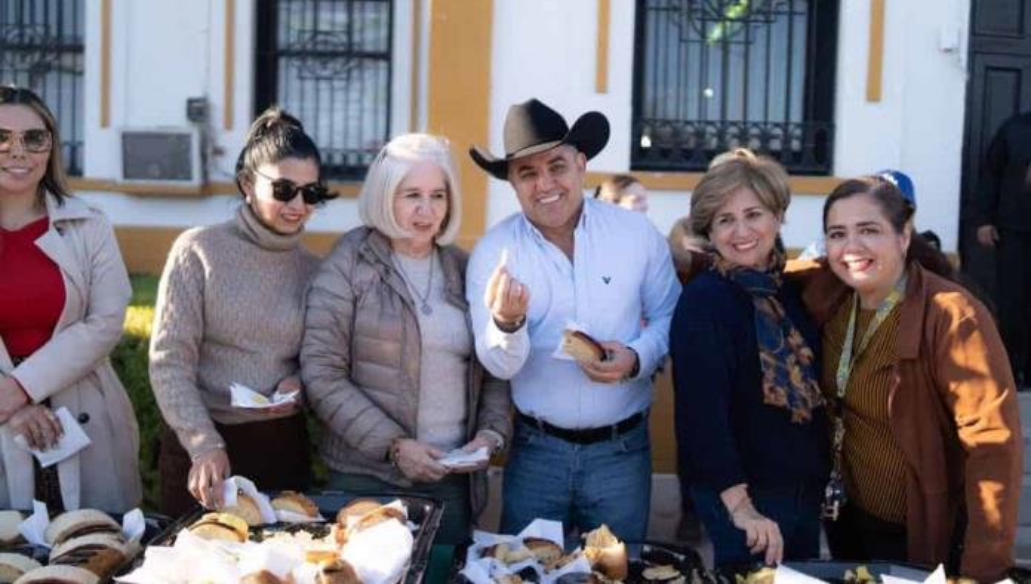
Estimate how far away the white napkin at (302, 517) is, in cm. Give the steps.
Edge pixels: (275, 514), (325, 519)
Physical size ≈ 12.9 cm
Size in pixels = √((325 - 275)² + (519 - 514)²) = 50 px
Focal length ≈ 1120 px
Distance from the camera = focal length × physical size / size in pixels = 1120 × 12.9 / 50 = 289.0 cm
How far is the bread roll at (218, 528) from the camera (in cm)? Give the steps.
Edge pixels: (187, 528), (249, 535)
Physical size ≈ 14.7 cm
Size in pixels = √((249 - 187)² + (535 - 528)²) = 62 px
Distance from the camera = focal length × physical size / size in pixels = 1120 × 14.7 / 62 = 265.5 cm
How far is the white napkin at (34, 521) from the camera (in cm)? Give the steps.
Edge pixels: (35, 500), (34, 545)
Physical size ≈ 11.4 cm
Size in pixels = √((35 - 34)² + (545 - 500)²) = 45 px
Distance from the camera = focal length × physical size / size in pixels = 1120 × 11.4 / 45 = 283.7 cm
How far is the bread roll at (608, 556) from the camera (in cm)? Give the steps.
Edge pixels: (584, 534), (627, 576)
Physical size ≈ 14.1 cm
Size in pixels = √((627 - 584)² + (576 - 534)²) = 60 px
Distance from the camera = focal length × physical size / size in pixels = 1120 × 14.1 / 60 = 263.2 cm
